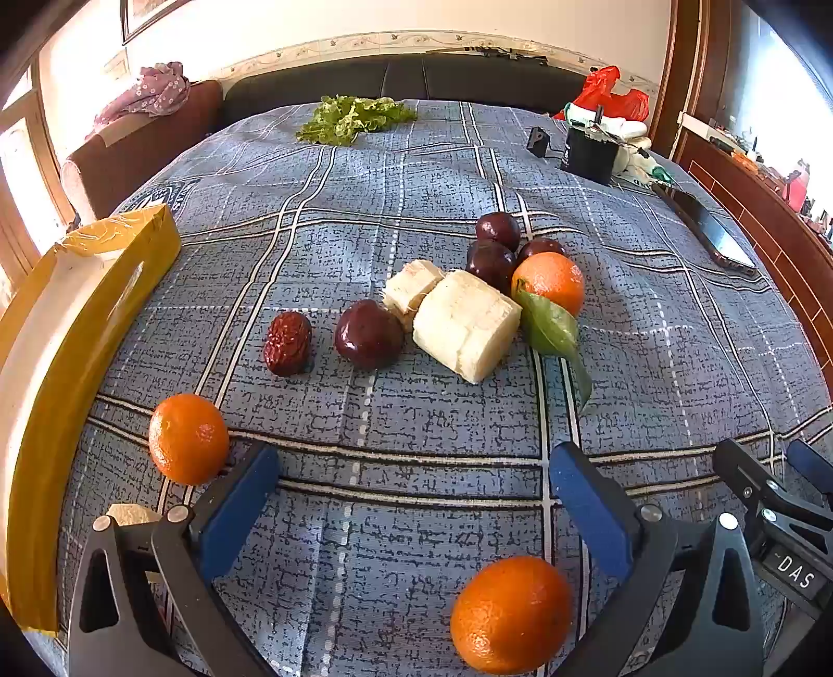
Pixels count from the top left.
For grasp planning: is the width of the dark plum less than 2 inches? Write 1 for yes and 0 for no.
Answer: 1
I need the orange at column 510, row 614 at the dark plum. Do I move it left or right in the picture?
Answer: left
The black box at column 591, row 151 stays put; if you carried the wrinkled red date there, would you move it right or left across the image?
Answer: right
Along the camera's depth axis, is the orange at column 510, row 614 closer or farther than the black box at column 591, row 151?
Answer: closer
Answer farther or closer: relative to the camera, which way must the black box at column 591, row 151 move to reach the dark plum?
Answer: closer
